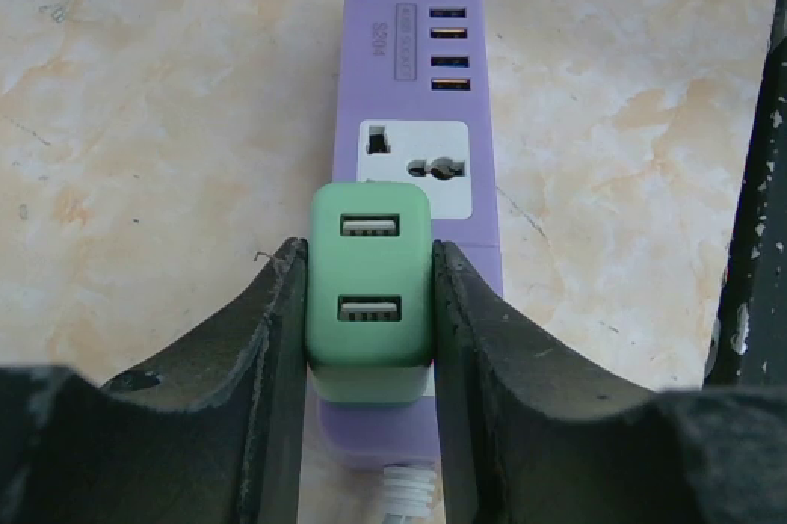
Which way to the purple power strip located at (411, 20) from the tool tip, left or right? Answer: right
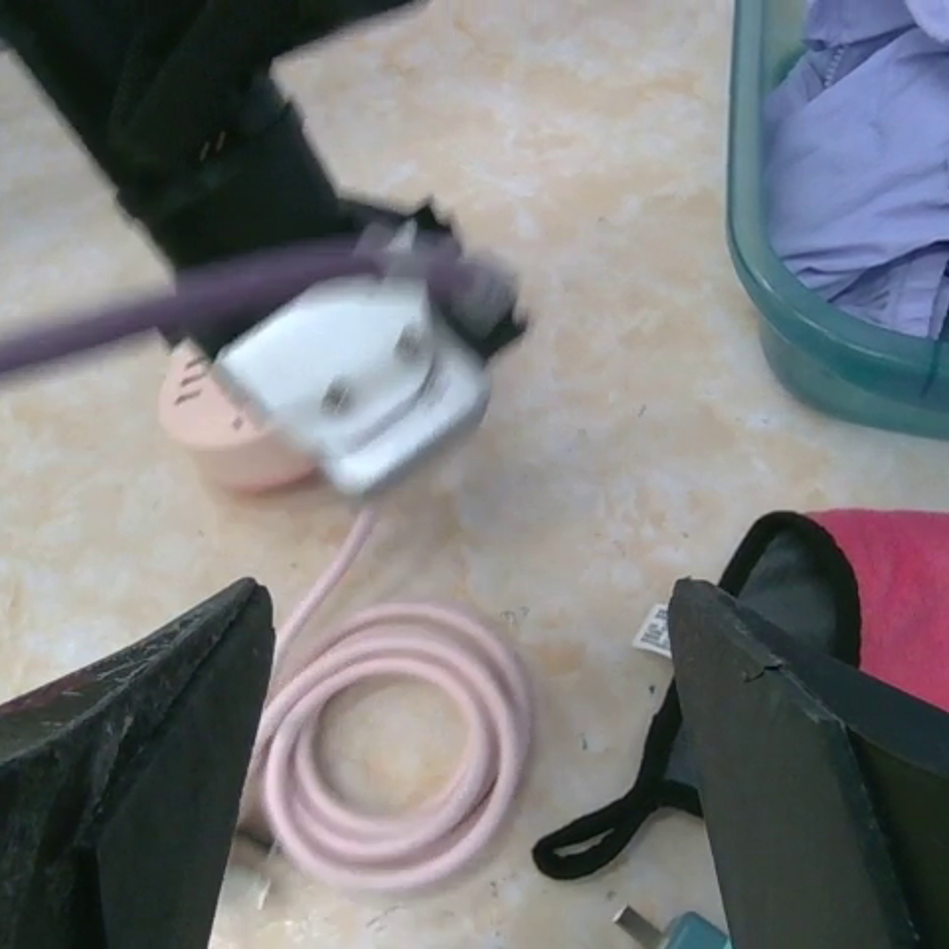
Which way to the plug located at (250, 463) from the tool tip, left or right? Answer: left
